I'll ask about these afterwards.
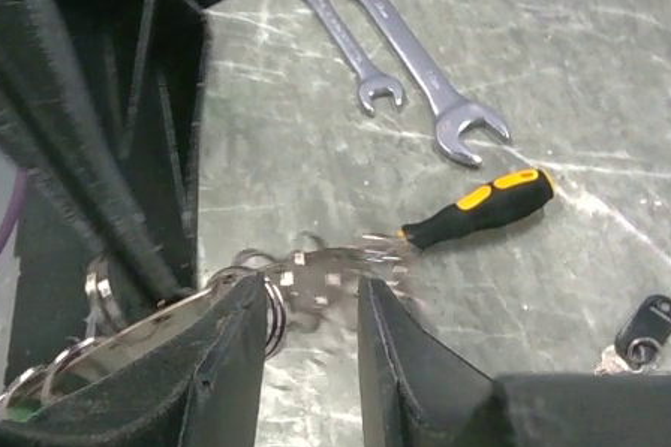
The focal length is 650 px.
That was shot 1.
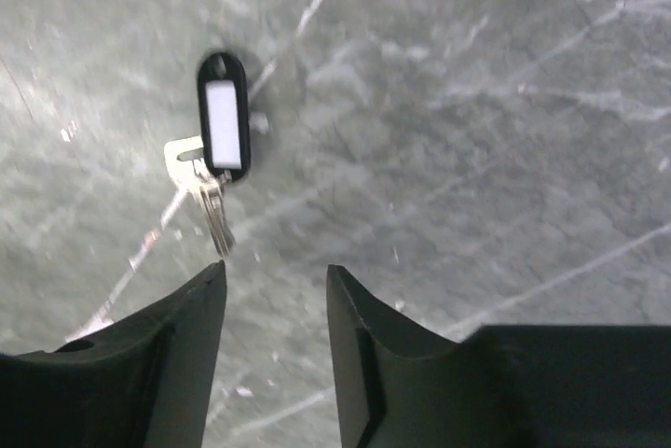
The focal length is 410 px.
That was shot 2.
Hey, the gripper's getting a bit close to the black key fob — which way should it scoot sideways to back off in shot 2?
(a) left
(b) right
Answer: b
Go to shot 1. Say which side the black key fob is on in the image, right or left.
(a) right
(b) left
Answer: a
